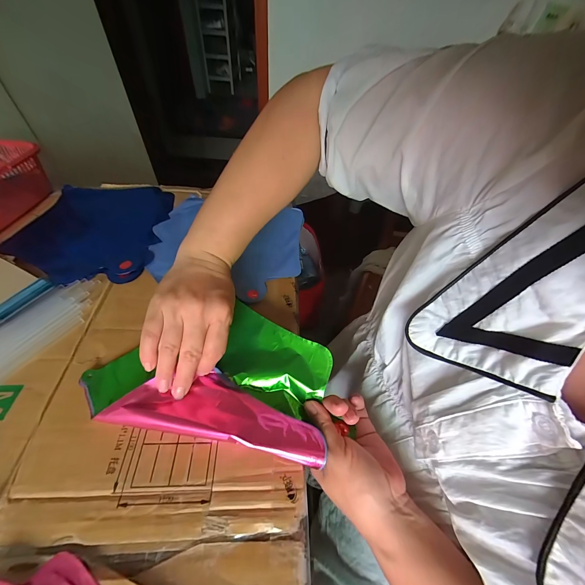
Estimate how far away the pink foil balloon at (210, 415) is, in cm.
25.5
